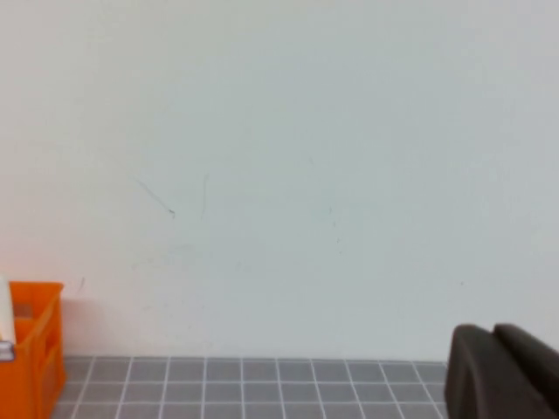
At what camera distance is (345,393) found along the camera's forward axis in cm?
65.8

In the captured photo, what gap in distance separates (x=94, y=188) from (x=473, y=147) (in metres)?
0.457

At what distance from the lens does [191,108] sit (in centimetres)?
60.4

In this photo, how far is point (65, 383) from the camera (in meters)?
0.629

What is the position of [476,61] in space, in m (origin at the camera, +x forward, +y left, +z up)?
(0.617, -0.229, 0.184)

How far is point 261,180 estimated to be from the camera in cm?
63.6

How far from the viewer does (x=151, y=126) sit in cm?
60.6

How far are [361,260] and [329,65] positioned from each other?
246mm

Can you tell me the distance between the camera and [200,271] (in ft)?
2.193

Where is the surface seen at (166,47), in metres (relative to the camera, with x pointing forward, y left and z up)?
(0.581, 0.121, 0.189)

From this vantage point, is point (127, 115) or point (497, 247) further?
point (497, 247)

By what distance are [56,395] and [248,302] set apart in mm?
245

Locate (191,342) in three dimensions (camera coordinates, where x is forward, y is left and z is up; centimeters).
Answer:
(69.7, 11.3, -16.0)

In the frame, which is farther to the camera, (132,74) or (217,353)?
(217,353)

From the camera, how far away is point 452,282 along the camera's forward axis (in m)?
0.702

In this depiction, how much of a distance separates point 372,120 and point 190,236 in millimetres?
260

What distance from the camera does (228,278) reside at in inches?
26.53

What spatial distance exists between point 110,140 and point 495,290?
0.526m

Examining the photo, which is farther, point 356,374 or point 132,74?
point 356,374

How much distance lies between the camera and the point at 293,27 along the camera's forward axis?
1.922 ft

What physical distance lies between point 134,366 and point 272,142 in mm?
329
